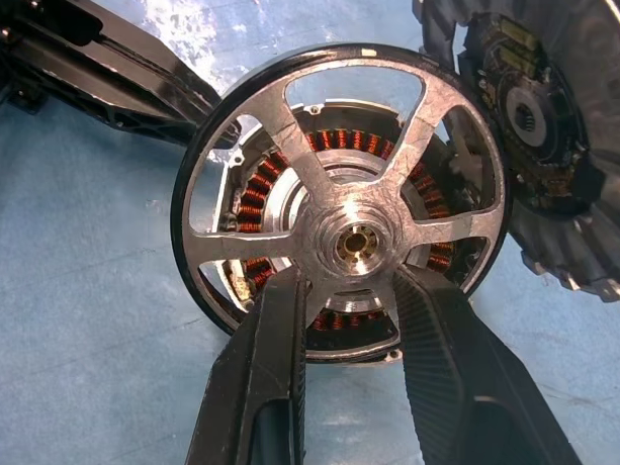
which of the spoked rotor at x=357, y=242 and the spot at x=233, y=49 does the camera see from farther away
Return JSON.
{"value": "spot at x=233, y=49"}
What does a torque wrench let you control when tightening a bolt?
How much torque is applied.
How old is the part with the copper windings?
Can't tell from the photo.
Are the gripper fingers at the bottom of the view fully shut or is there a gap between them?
There's a gap between the two fingers.
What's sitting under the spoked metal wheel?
A ring of copper-wound coils is under it.
